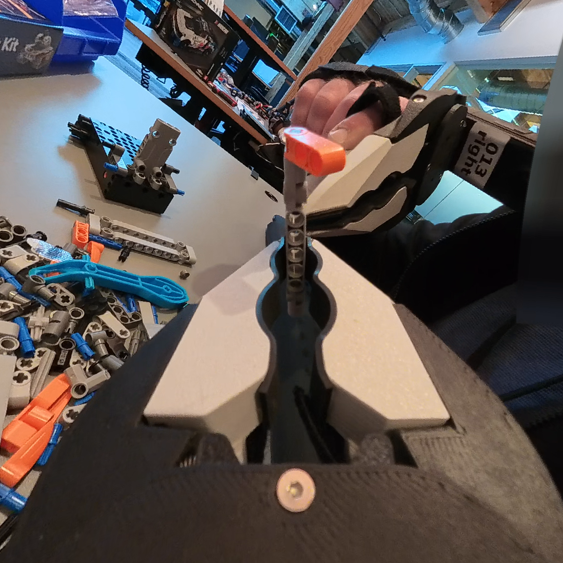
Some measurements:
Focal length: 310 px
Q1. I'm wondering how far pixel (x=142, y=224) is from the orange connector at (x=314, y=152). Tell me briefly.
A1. ~248mm

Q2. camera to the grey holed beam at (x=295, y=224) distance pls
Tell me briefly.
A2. 110mm, roughly.

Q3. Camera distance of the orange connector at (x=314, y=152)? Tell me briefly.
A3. Looks like 87mm.

